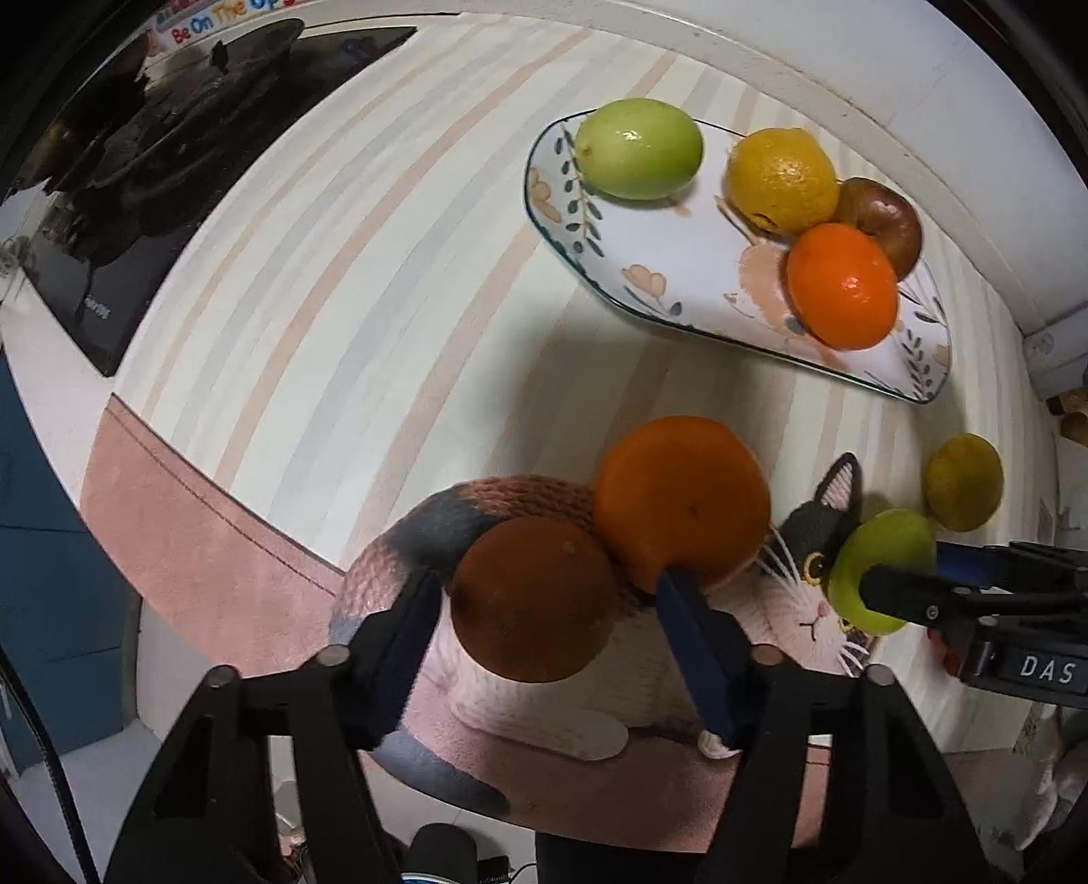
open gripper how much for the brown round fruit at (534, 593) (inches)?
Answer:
2.0 in
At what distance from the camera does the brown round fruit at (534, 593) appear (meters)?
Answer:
0.111 m
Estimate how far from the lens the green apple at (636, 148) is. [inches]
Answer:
5.4 in
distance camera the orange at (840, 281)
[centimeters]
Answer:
13.5 cm
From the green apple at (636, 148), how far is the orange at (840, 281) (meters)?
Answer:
0.104 m
